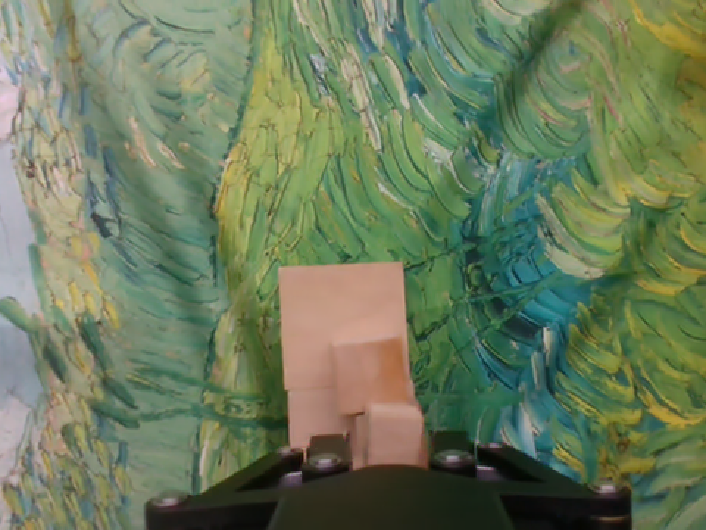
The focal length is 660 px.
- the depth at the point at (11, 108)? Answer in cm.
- Measured from the camera, the point at (11, 108) is 37.5 centimeters away.
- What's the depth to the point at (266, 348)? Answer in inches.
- Measured from the camera, the point at (266, 348) is 14.8 inches away.
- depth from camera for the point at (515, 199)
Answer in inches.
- From where the picture was taken, the point at (515, 199) is about 15.3 inches away.
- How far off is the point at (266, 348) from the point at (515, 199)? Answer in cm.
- The distance separating the point at (515, 199) and the point at (266, 348) is roughly 16.8 centimeters.
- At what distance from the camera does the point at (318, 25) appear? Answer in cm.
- The distance from the camera to the point at (318, 25) is 38.6 centimeters.
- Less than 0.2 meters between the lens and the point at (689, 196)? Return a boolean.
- False
